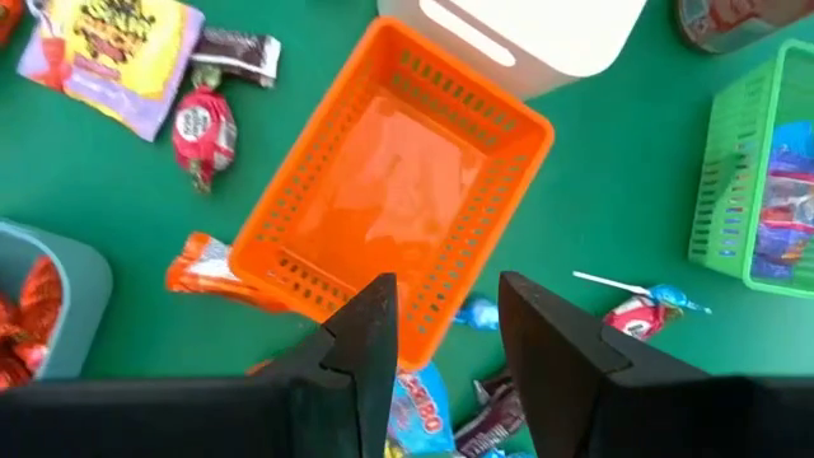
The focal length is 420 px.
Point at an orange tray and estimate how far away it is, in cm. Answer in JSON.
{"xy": [391, 199], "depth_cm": 26.6}
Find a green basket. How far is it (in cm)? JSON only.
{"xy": [767, 101], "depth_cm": 24.9}
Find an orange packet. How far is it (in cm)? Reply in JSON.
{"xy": [199, 272], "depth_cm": 22.9}
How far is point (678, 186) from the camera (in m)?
0.300
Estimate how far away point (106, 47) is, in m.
0.227
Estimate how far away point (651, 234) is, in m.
0.296
